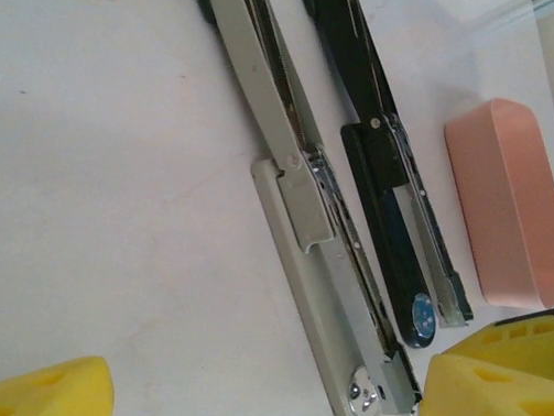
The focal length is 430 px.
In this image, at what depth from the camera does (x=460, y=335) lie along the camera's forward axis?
0.332 meters

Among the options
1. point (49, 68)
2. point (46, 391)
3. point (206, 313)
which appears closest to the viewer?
point (46, 391)

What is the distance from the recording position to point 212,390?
175 mm

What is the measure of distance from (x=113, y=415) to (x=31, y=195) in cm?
8.1

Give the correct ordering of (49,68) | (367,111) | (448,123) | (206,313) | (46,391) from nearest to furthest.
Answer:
1. (46,391)
2. (49,68)
3. (206,313)
4. (367,111)
5. (448,123)

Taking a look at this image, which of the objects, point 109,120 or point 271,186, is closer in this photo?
point 109,120

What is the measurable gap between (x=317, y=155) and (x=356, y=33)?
10.2cm

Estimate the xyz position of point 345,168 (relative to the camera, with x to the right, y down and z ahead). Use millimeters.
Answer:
(43, -24, 274)

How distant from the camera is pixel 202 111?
0.204 meters

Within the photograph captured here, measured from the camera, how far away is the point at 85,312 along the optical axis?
14.8cm

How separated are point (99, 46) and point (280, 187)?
3.99 inches

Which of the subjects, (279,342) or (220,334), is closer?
(220,334)

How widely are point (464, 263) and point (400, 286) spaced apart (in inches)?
4.57

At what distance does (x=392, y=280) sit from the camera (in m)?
0.276

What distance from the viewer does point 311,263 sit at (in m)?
0.217

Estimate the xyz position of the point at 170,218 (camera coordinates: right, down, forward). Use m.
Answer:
(-0.045, 0.004, 0.179)

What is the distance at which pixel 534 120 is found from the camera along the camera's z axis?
441mm

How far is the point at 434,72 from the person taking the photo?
0.403 meters

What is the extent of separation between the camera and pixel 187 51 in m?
0.205

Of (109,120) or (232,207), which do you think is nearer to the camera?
(109,120)

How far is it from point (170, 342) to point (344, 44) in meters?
0.203

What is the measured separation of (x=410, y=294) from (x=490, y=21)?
446 millimetres

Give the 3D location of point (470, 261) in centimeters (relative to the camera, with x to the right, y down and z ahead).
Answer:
(16.5, 4.6, 37.3)
